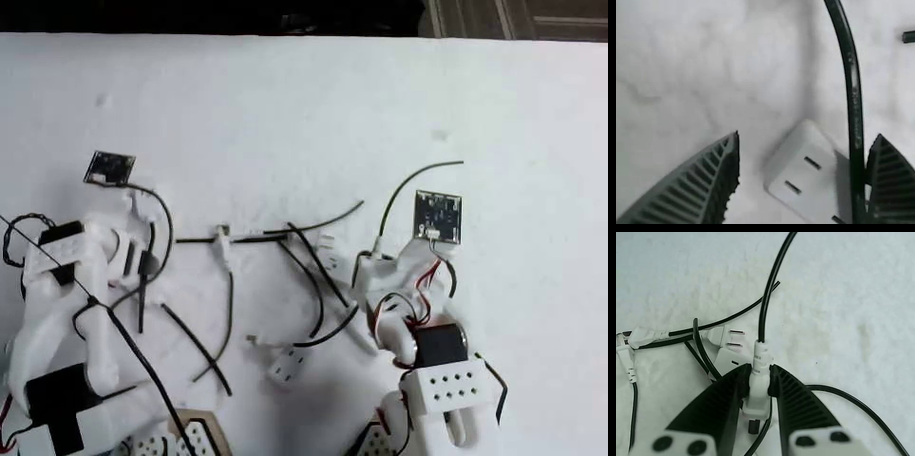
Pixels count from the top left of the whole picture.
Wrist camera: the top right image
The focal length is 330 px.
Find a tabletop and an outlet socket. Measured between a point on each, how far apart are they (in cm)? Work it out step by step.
Tabletop: at (634, 16), depth ≈ 14.3 cm
Outlet socket: at (806, 181), depth ≈ 13.5 cm
Offset across the image ≈ 10.0 cm
Depth offset = 14.3 − 13.5 = 0.8 cm
Straight-line distance = √(offset across the image² + depth offset²) = √(10.0² + 0.8²) = 10.0 cm
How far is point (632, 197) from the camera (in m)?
0.156
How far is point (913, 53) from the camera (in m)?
0.132
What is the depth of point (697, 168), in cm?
10.5
